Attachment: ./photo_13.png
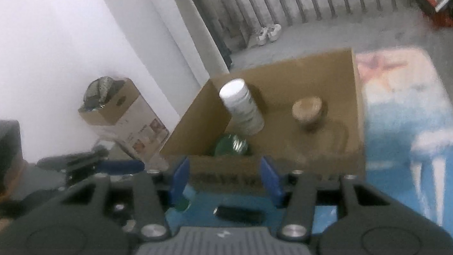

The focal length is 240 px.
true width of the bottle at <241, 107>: 5.8 cm.
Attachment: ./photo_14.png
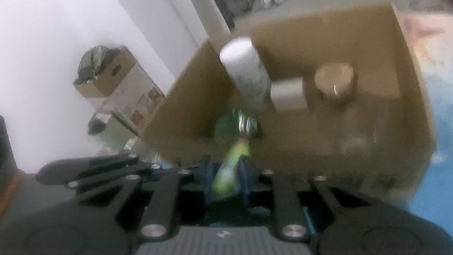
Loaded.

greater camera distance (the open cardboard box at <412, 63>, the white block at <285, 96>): The white block.
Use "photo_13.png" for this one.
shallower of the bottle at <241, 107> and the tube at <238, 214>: The tube.
